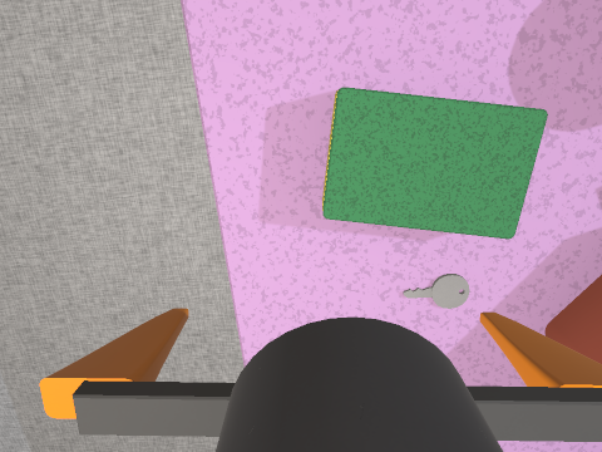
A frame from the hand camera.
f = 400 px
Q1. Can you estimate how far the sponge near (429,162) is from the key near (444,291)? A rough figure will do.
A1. Around 0.10 m.

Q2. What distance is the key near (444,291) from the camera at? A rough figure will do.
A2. Around 0.28 m.

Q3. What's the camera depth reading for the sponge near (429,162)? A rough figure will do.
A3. Around 0.22 m.

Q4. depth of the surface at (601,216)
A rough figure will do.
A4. Around 0.26 m.

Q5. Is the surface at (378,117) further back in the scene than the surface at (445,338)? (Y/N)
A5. N.

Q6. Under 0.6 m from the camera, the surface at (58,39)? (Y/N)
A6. N.

